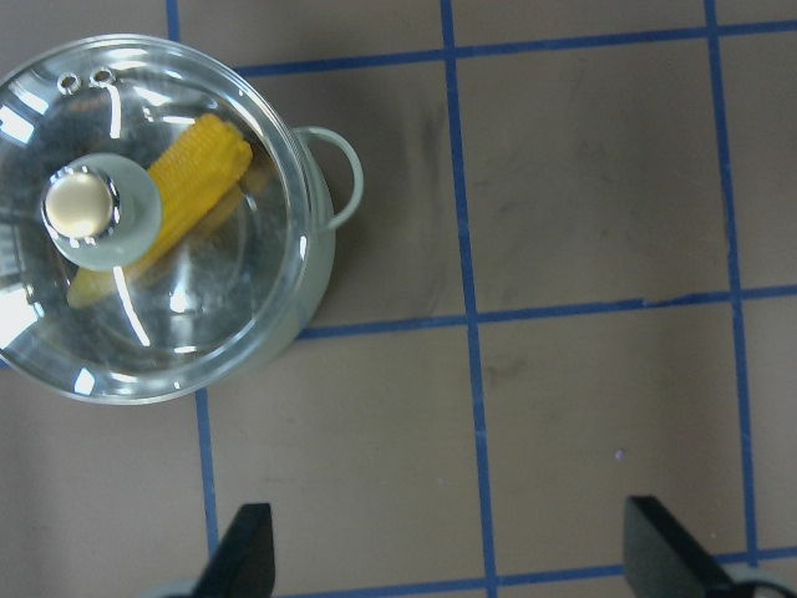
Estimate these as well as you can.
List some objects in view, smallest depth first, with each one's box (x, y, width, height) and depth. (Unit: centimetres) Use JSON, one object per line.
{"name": "glass pot lid", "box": [0, 35, 311, 367], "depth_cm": 33.9}
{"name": "yellow corn", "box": [67, 115, 186, 194], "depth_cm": 40.9}

